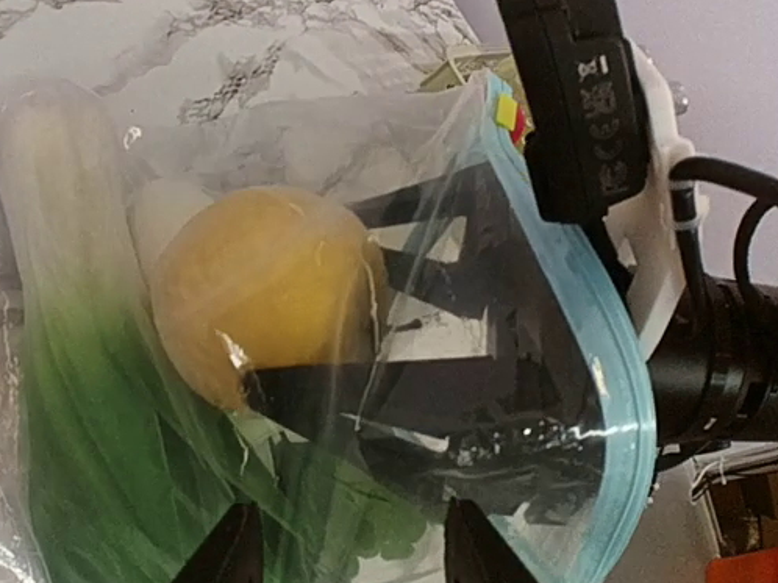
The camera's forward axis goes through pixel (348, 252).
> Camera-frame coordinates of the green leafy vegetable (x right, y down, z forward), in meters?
-0.083, 0.059, 0.155
